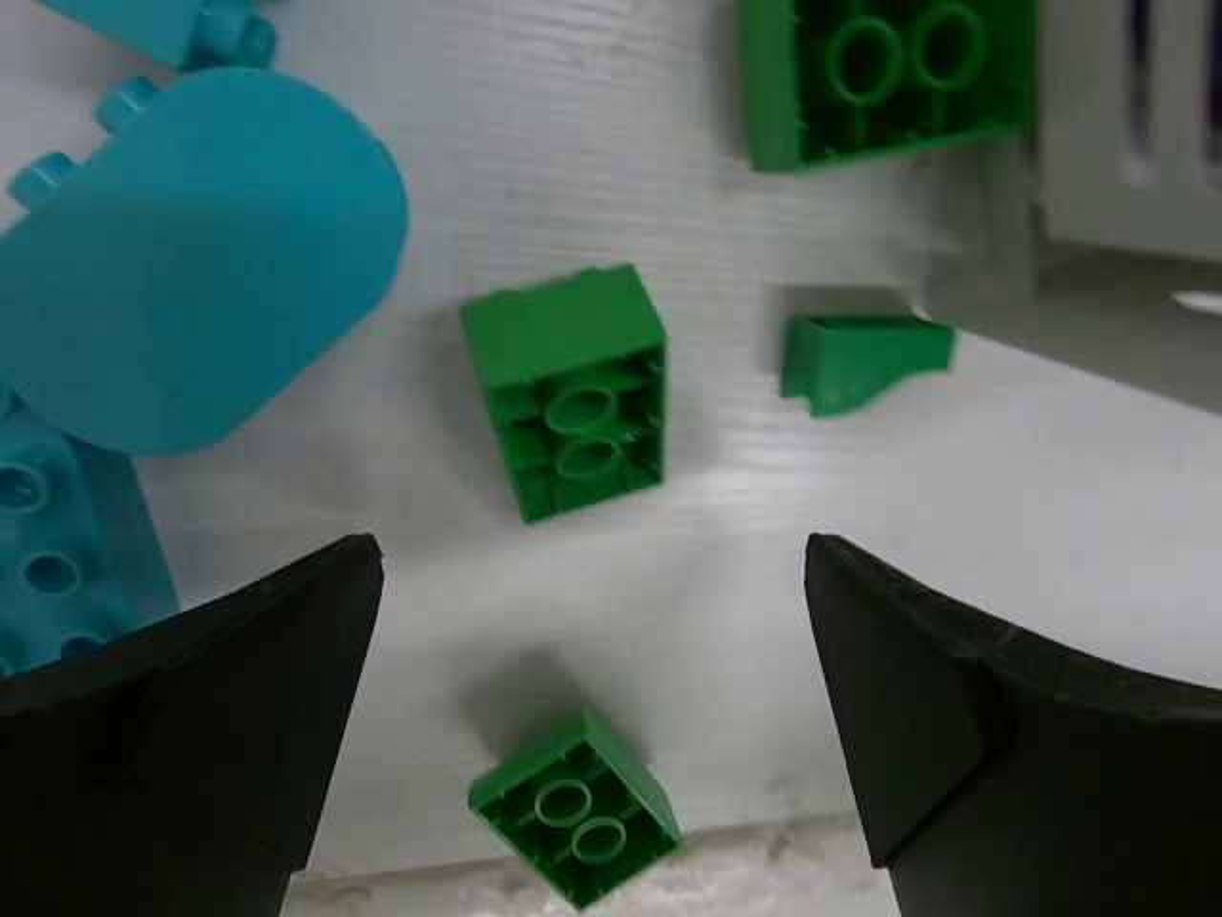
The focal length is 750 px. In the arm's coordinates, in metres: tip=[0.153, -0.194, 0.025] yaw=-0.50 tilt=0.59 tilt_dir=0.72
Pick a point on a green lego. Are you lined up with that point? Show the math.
Green lego: at (566, 352)
Going straight down, the gripper lands at: (570, 512)
Gap right in the image ~ -0.005 m
Gap up in the image ~ 0.043 m
Image right, in the arm's axes = (cos(yaw), sin(yaw)) = (cos(-0.50), sin(-0.50)) = (0.878, -0.479)
Image up, in the arm's axes = (-sin(yaw), cos(yaw)) = (0.479, 0.878)
Move = gap right * image right + gap up * image up = -0.005 * (0.878, -0.479) + 0.043 * (0.479, 0.878) = (0.016, 0.040) m
Target = tip + move = (0.153, -0.194) + (0.016, 0.040) = (0.169, -0.154) m
Distance to move = sqrt(0.016**2 + 0.040**2) = 0.043 m
Lined up (within 0.02 m)? 0.043 >= 0.02, so no
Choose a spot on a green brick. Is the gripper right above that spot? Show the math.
Green brick: at (850, 81)
Going straight down, the gripper lands at: (570, 512)
Gap right in the image ~ 0.050 m
Gap up in the image ~ 0.086 m
Image right, in the arm's axes = (cos(yaw), sin(yaw)) = (cos(-0.50), sin(-0.50)) = (0.878, -0.479)
Image up, in the arm's axes = (-sin(yaw), cos(yaw)) = (0.479, 0.878)
Move = gap right * image right + gap up * image up = 0.050 * (0.878, -0.479) + 0.086 * (0.479, 0.878) = (0.085, 0.052) m
Target = tip + move = (0.153, -0.194) + (0.085, 0.052) = (0.238, -0.142) m
Distance to move = sqrt(0.085**2 + 0.052**2) = 0.100 m
Lined up (within 0.02 m)? 0.100 >= 0.02, so no
